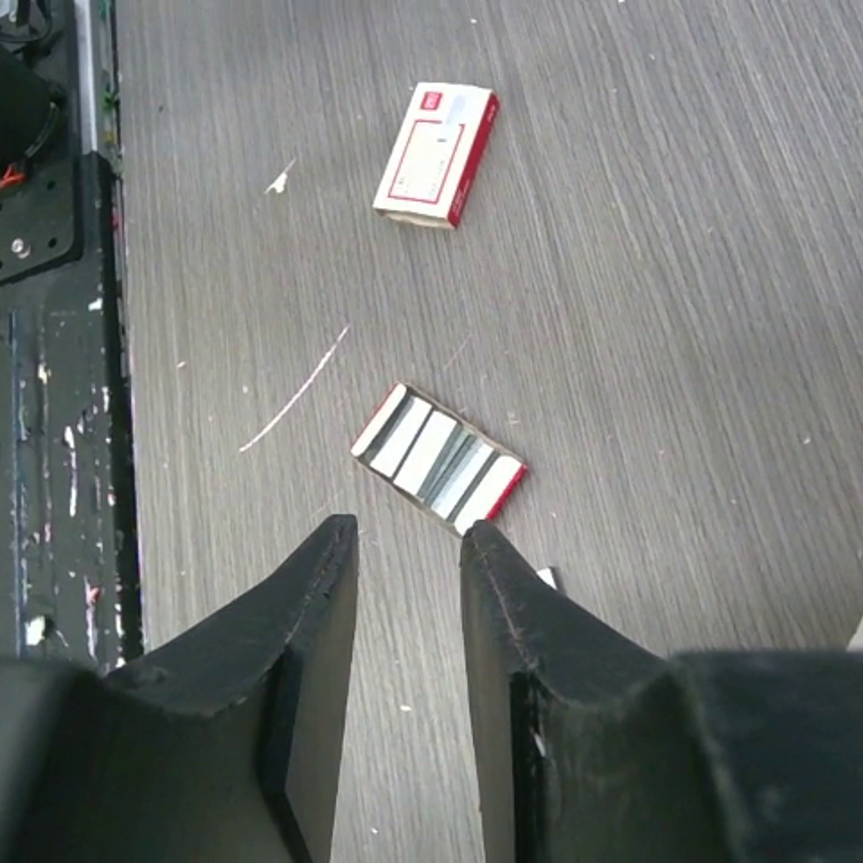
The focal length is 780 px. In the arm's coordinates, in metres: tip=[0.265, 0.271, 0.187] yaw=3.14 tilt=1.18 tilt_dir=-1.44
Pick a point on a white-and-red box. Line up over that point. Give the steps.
White-and-red box: at (453, 108)
Spot straight below the gripper: (545, 606)
Error right in the image ≈ -0.029 m
Error up in the image ≈ 0.229 m
Image right, in the arm's axes = (cos(yaw), sin(yaw)) = (cos(3.14), sin(3.14)) = (-1.000, 0.002)
Image up, in the arm's axes = (-sin(yaw), cos(yaw)) = (-0.002, -1.000)
Move = error right × image right + error up × image up = -0.029 × (-1.000, 0.002) + 0.229 × (-0.002, -1.000) = (0.029, -0.229) m
Target = tip + move = (0.265, 0.271) + (0.029, -0.229) = (0.294, 0.042) m
Length of the move = √(0.029² + (-0.229)²) = 0.231 m
Lined up to begin with (within 0.02 m)? 0.231 ≥ 0.02, so no
